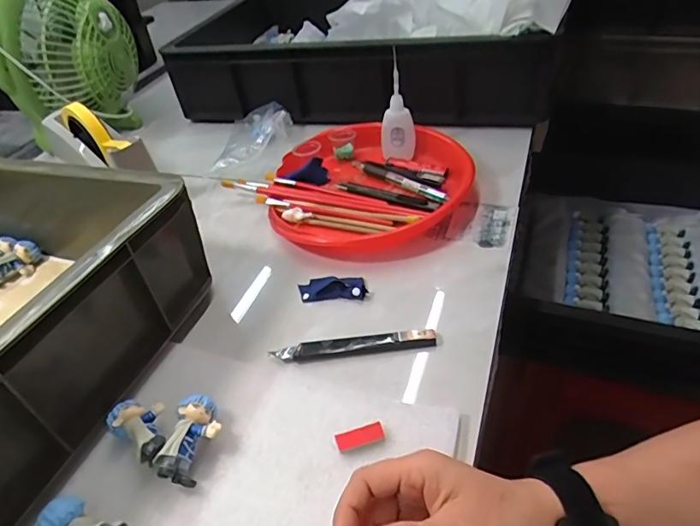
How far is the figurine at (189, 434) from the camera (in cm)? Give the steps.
Edge pixels: (209, 397), (171, 482)
Actual span across the view ≈ 6.8 cm
Apparent span = √((209 − 171)² + (482 − 397)²) = 93 px
Focal length ≈ 480 px
Depth = focal length × actual span ÷ apparent span = 480 × 6.8 ÷ 93 = 35.1 cm
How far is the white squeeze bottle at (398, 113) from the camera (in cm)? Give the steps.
Edge pixels: (394, 46), (394, 159)
Actual span across the view ≈ 14.4 cm
Apparent span = 159 − 46 = 113 px
Depth = focal length × actual span ÷ apparent span = 480 × 14.4 ÷ 113 = 61.2 cm
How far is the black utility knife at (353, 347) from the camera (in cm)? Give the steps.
Edge pixels: (270, 355), (437, 335)
Actual span across the view ≈ 14.4 cm
Apparent span = √((437 − 270)² + (355 − 335)²) = 168 px
Depth = focal length × actual span ÷ apparent span = 480 × 14.4 ÷ 168 = 41.1 cm
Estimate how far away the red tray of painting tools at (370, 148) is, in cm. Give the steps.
Edge pixels: (268, 212), (470, 212)
Actual span across the view ≈ 24.1 cm
Apparent span = 470 − 268 = 202 px
Depth = focal length × actual span ÷ apparent span = 480 × 24.1 ÷ 202 = 57.3 cm
